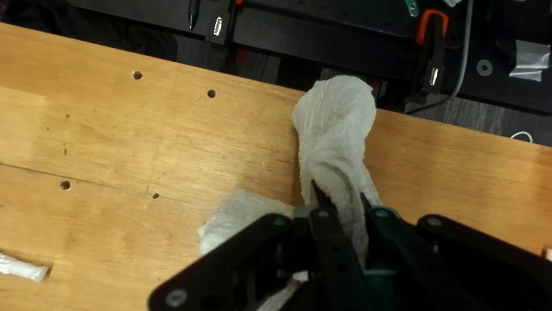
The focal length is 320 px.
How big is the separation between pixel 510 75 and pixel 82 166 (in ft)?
1.60

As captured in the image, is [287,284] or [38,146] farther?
[38,146]

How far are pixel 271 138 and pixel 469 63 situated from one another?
0.25m

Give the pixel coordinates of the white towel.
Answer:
[334, 116]

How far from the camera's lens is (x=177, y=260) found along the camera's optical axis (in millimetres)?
317

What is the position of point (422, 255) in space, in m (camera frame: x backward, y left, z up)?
(-0.094, -0.043, -0.029)

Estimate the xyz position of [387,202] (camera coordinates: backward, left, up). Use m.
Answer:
(-0.337, -0.117, -0.048)

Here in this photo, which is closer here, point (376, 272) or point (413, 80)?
point (376, 272)

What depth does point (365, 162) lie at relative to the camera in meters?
0.34

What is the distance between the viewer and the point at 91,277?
1.020ft

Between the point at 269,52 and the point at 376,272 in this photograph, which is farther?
the point at 269,52

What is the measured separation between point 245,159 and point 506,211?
289 mm

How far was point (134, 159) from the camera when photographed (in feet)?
1.08

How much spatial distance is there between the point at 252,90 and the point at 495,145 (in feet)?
0.91

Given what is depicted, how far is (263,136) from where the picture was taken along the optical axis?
13.35 inches

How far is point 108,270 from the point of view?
0.31m

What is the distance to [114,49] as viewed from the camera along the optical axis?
34.1 centimetres

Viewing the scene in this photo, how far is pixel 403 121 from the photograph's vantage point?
351 mm
